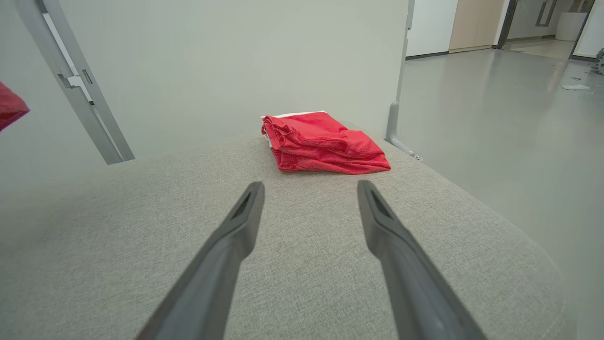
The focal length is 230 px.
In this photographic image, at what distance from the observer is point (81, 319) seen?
17.6 cm

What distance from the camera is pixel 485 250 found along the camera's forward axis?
8.62 inches

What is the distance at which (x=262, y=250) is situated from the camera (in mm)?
225

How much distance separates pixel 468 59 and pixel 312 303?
4355mm

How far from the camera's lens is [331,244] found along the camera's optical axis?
0.23 meters

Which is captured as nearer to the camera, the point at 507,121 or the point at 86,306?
the point at 86,306

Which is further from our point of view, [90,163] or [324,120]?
[90,163]

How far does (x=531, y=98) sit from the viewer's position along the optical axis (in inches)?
74.96

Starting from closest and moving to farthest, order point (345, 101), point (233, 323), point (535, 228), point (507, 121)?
point (233, 323) → point (345, 101) → point (535, 228) → point (507, 121)

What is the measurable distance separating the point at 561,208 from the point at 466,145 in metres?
0.62

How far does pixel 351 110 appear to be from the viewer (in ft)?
2.92

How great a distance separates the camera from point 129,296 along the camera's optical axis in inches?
7.55

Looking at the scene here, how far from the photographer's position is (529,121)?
163.8cm

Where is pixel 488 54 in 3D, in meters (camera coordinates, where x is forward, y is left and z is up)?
(3.551, -2.928, 1.800)

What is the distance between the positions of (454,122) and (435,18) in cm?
220.5

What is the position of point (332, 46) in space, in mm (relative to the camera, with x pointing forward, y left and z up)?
(747, -99, 392)

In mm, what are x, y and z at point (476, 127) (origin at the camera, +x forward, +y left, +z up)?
(1700, -1294, 307)

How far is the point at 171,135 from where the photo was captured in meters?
0.70

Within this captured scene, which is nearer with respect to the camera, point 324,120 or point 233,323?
point 233,323

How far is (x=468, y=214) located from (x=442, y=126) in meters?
1.79

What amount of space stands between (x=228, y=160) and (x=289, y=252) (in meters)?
0.20

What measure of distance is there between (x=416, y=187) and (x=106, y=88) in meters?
0.75

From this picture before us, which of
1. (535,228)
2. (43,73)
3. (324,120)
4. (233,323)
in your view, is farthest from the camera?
(535,228)
